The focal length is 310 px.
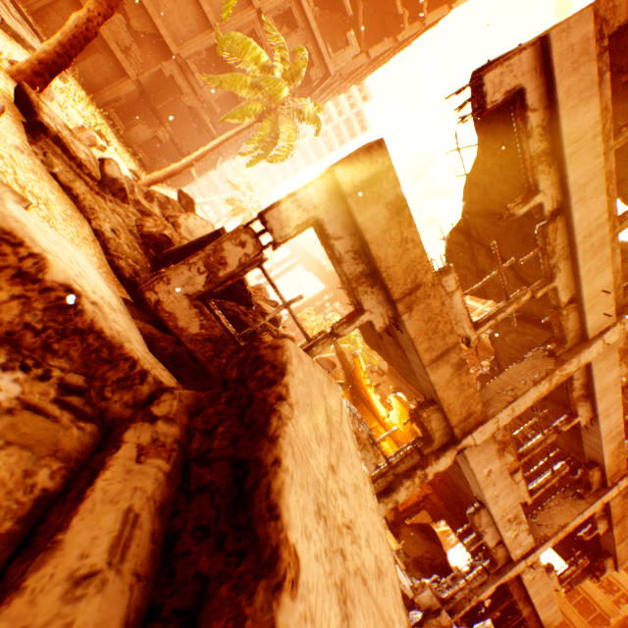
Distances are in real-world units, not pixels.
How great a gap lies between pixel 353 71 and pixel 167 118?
18461 millimetres

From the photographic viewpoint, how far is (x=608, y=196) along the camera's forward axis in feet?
16.0

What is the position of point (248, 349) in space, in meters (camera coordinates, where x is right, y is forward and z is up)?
(-0.59, 2.82, -0.32)

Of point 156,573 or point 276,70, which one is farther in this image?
point 276,70

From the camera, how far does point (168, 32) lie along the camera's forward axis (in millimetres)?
19953

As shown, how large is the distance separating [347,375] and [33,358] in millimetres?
21087

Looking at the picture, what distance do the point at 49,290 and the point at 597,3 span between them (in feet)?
21.5

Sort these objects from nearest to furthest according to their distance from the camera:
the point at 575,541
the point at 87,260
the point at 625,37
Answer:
the point at 87,260 → the point at 625,37 → the point at 575,541

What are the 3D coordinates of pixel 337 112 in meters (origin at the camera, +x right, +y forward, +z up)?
(4.93, 67.12, 43.11)

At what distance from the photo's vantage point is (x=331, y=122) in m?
65.4

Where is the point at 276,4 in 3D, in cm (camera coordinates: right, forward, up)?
(-253, 2102, 2072)

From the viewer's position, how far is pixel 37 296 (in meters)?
2.09

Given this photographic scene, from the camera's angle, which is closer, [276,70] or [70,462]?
[70,462]

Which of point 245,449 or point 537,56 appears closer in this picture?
point 245,449

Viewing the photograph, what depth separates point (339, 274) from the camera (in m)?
3.92

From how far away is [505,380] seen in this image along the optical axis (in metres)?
5.84

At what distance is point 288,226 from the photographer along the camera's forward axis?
3486mm

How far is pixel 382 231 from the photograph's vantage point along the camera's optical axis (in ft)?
12.3

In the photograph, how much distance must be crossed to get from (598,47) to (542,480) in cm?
799

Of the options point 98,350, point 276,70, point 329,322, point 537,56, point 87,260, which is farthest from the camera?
point 329,322

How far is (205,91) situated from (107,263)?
71.4 ft

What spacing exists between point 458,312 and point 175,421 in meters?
4.02

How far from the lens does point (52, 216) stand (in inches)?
183
